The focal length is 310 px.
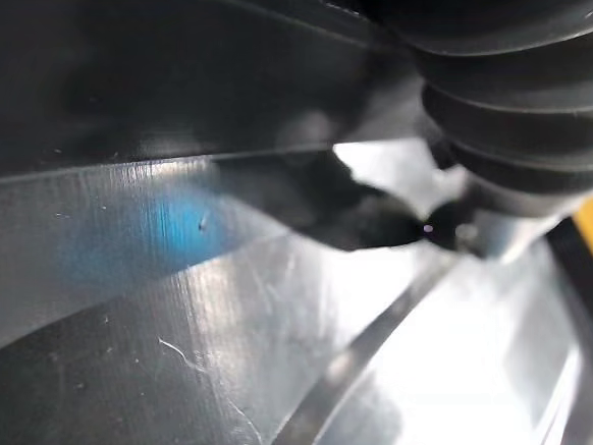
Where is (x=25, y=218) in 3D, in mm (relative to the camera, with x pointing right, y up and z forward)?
(-70, 1, 79)

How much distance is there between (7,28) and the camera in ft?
0.225

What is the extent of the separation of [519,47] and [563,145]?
0.040m

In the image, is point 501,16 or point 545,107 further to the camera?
point 545,107

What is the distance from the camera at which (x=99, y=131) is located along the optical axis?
0.080 metres

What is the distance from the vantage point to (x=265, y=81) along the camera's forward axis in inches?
3.38

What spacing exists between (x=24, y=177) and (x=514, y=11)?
0.398 feet

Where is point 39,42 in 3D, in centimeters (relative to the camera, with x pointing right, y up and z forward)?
(-6.3, 4.4, 7.6)

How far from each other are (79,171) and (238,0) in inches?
2.54

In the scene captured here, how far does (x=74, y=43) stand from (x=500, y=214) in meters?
0.149

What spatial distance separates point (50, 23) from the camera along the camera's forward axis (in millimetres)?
72

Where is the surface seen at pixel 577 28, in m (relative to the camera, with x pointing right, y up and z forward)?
(0.070, 0.049, 0.077)

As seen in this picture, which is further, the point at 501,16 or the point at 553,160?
the point at 553,160

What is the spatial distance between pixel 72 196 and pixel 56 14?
4.4 centimetres

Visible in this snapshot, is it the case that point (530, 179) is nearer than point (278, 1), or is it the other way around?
point (278, 1)

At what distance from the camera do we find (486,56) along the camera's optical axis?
0.067m

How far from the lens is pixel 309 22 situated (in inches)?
2.86

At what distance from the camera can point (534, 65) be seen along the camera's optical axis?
84 millimetres

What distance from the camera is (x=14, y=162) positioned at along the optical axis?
3.00 inches

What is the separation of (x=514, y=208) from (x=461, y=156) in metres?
0.031

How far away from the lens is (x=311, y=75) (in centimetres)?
9.5
